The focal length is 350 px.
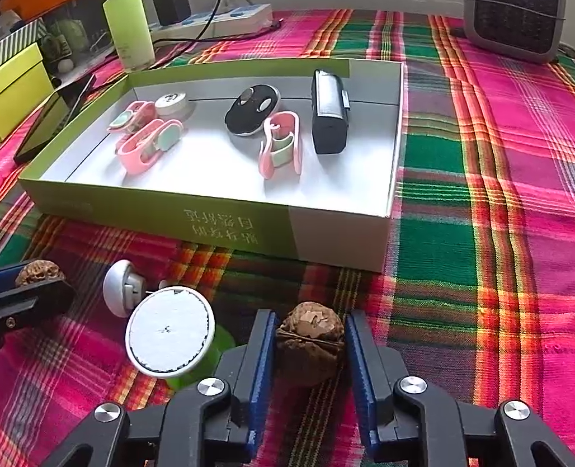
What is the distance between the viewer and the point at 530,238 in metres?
0.141

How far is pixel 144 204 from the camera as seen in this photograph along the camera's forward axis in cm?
15.7

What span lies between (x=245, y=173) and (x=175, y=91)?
13.6cm

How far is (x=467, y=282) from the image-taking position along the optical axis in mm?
133

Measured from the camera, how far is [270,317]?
0.113 metres

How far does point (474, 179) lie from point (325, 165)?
86 mm

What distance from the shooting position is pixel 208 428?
6.9 cm

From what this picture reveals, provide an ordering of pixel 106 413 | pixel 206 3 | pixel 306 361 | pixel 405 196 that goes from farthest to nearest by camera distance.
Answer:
pixel 206 3 > pixel 405 196 > pixel 306 361 > pixel 106 413

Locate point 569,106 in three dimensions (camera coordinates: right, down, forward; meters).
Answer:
(0.254, -0.117, 0.219)

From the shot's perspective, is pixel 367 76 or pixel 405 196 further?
pixel 367 76

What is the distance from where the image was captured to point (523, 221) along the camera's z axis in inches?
5.83

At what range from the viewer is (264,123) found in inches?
7.91

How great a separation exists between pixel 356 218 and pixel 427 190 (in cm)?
7.2

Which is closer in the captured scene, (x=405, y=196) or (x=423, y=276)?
(x=423, y=276)

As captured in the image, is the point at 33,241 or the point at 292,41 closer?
the point at 33,241

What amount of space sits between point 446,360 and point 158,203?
140mm

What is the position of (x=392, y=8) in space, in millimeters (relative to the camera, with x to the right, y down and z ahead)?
(175, -388, 481)

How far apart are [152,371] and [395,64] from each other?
222 millimetres

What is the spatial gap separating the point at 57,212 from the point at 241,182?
0.135 m

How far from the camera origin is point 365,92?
0.227 meters

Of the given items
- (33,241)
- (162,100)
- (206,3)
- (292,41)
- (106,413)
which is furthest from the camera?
(206,3)

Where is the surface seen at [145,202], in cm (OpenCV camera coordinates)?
(-6.8, -1.5, 15.5)

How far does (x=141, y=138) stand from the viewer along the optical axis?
0.224 meters
